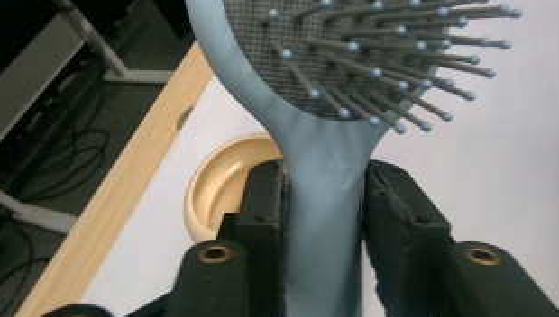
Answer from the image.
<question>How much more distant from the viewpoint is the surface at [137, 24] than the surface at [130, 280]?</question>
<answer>The depth gap between the surface at [130, 280] and the farther surface at [137, 24] is 1.862 m.</answer>
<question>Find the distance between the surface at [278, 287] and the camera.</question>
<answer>Relative to the camera, the surface at [278, 287] sits at a depth of 0.076 m.</answer>
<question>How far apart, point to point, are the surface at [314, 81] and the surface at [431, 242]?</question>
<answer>distance from the surface at [314, 81] to the surface at [431, 242] is roughly 0.041 m</answer>
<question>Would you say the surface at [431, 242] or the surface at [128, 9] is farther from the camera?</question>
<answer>Between the surface at [431, 242] and the surface at [128, 9], the object deeper in the scene is the surface at [128, 9].</answer>
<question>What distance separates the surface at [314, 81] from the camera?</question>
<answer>Measured from the camera, the surface at [314, 81] is 0.086 m away.</answer>
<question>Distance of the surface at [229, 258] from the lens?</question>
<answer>As far as I can tell, the surface at [229, 258] is 0.069 m from the camera.</answer>
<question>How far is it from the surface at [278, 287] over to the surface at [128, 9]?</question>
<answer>The distance of the surface at [278, 287] from the surface at [128, 9] is about 2.585 m.</answer>
